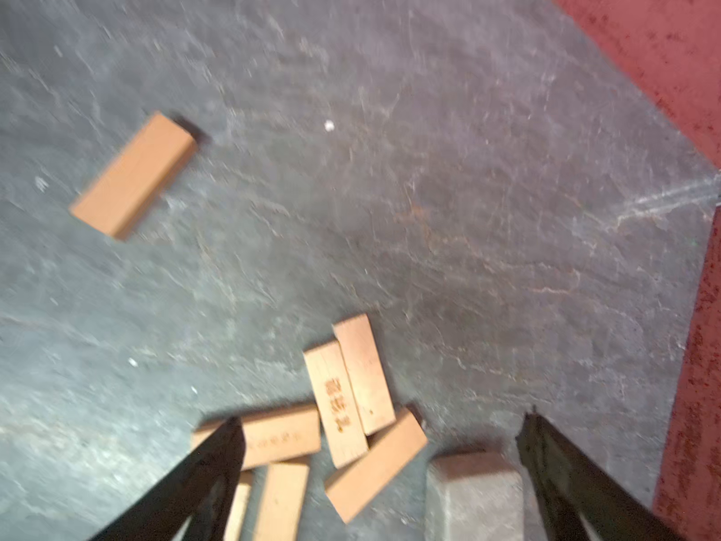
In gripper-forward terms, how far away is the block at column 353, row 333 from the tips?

0.112 m

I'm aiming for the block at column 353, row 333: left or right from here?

Left

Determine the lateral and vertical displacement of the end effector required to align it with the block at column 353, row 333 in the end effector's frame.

0.021 m to the left, 0.051 m down

